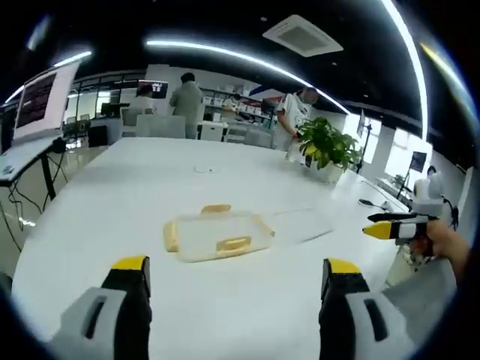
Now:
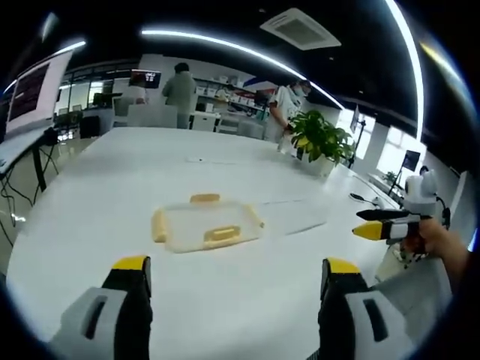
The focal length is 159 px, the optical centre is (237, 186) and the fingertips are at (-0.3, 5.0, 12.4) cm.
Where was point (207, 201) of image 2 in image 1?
[217, 211]
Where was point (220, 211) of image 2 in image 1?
[230, 221]
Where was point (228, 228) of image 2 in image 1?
[239, 238]
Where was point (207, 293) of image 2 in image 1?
[218, 301]
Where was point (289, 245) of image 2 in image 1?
[298, 253]
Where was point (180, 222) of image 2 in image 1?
[191, 232]
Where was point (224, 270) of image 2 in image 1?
[235, 279]
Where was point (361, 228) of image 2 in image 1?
[370, 227]
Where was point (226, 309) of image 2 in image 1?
[235, 316]
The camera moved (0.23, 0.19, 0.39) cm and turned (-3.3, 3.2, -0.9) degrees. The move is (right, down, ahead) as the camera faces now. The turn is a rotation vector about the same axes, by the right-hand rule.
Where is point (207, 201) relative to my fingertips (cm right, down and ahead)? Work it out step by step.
Same point in image 1: (217, 211)
Lens distortion: small
Without the rotation = (217, 211) rotated by (3.3, -3.2, 0.9) degrees = (208, 201)
Shift in x = 208 - 207 = 1 px, too small to triangulate
Estimated depth ≈ 30.5 cm
Right of the camera = (x - centre x) × depth / focal length = (207 - 237) × 30.5 / 159 = -5.8 cm
Down from the camera = (y - centre y) × depth / focal length = (201 - 186) × 30.5 / 159 = 2.9 cm
From the fingertips = (right, down, depth) - fingertips = (-5.8, 2.9, 30.5) - (-0.3, 5.0, 12.4) = (-5.5, -2.1, 18.1) cm
Would closing now pinch that exact spot? no
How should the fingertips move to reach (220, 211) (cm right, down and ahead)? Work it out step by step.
Same point in image 1: (230, 221)
Lens distortion: small
Without the rotation = (230, 221) rotated by (3.3, -3.2, 0.9) degrees = (221, 211)
Shift in x = 221 - 220 = 1 px, too small to triangulate
Estimated depth ≈ 32.3 cm
Right of the camera = (x - centre x) × depth / focal length = (220 - 237) × 32.3 / 159 = -3.5 cm
Down from the camera = (y - centre y) × depth / focal length = (211 - 186) × 32.3 / 159 = 5.1 cm
From the fingertips = (right, down, depth) - fingertips = (-3.5, 5.1, 32.3) - (-0.3, 5.0, 12.4) = (-3.2, 0.1, 19.9) cm
Would closing now pinch that exact spot? no
